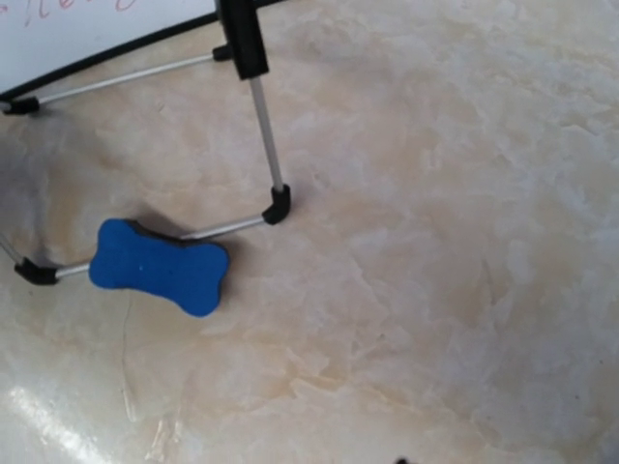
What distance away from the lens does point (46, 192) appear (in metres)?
0.284

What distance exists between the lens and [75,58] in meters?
0.308

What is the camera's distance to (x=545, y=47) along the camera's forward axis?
0.312m

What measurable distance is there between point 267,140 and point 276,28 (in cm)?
12.7

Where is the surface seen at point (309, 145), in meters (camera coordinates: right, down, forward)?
(0.003, -0.052, 0.291)

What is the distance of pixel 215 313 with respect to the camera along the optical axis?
264 mm

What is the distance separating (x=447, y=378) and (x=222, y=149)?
18.3 cm

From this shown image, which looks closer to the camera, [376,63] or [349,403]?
[349,403]

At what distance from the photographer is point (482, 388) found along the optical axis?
0.252 m

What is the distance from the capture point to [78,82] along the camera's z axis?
0.305m

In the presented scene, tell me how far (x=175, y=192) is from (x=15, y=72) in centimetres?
15.5

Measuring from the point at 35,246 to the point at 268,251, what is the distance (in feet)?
0.466

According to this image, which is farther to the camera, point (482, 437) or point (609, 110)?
point (609, 110)

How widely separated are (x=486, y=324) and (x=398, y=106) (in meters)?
0.140

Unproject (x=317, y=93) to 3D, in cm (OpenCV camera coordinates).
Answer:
(0.8, -8.7, 30.1)

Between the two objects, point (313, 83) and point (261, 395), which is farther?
point (313, 83)

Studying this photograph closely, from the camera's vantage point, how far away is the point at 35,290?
0.268 meters

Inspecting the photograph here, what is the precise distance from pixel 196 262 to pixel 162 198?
54 millimetres

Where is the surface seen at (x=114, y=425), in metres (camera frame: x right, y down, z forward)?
(-0.103, 0.105, 0.247)

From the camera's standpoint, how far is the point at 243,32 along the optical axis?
18.1cm

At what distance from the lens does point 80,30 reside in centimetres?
31.4
